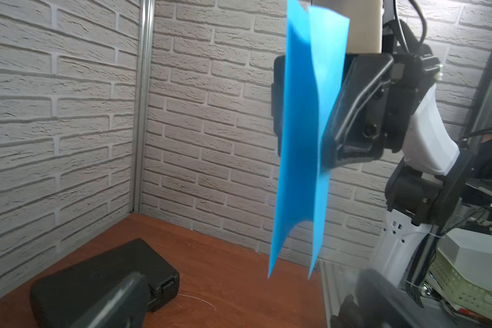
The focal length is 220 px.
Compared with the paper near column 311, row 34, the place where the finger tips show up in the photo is lower.
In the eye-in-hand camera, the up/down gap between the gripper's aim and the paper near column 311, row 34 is 8.7 centimetres up.
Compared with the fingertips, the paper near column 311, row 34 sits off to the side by 2.2 centimetres to the right.
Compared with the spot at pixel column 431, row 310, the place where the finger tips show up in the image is higher.
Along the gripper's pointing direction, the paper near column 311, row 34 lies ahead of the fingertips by 3.3 centimetres.
